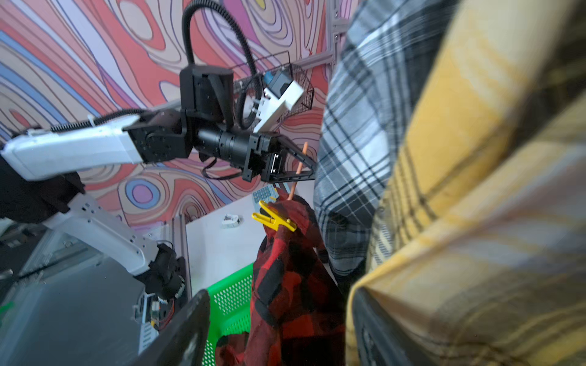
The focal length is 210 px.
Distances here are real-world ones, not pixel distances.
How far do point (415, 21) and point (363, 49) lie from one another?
3.0cm

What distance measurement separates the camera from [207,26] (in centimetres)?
59.0

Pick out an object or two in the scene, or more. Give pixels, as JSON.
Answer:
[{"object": "orange hanger", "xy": [299, 167]}]

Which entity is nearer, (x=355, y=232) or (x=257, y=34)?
(x=355, y=232)

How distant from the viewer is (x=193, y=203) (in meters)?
0.825

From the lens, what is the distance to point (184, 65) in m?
0.608

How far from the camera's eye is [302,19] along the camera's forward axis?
0.688 meters

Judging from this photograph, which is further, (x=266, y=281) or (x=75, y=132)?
(x=75, y=132)

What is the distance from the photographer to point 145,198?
738 mm

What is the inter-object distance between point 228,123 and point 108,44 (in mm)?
485

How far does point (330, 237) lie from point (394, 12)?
0.601 feet

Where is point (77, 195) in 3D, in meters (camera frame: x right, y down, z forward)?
(-0.375, 0.021, 0.373)

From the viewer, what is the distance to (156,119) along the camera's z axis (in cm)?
30.6

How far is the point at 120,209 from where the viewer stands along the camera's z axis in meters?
0.717

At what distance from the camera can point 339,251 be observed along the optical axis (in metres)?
0.239

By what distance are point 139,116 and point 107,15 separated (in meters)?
0.391

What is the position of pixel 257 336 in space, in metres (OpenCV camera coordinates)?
(-0.021, 0.118, 0.168)

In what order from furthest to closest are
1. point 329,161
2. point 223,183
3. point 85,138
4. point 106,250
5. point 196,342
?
1. point 223,183
2. point 106,250
3. point 85,138
4. point 329,161
5. point 196,342
